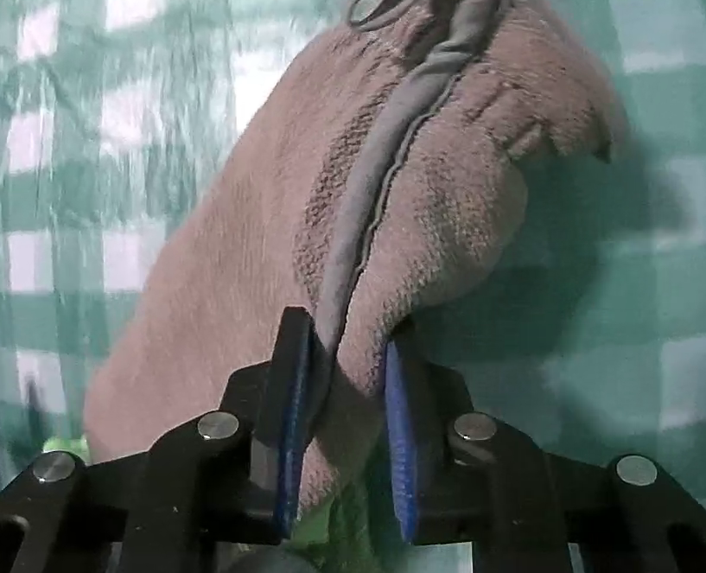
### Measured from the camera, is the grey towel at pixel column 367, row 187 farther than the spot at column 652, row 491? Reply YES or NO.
YES

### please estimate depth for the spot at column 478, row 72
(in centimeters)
10.3

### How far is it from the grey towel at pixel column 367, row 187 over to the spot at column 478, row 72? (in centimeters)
3.4

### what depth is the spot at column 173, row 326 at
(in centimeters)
15.3

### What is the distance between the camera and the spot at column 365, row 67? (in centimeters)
11.4

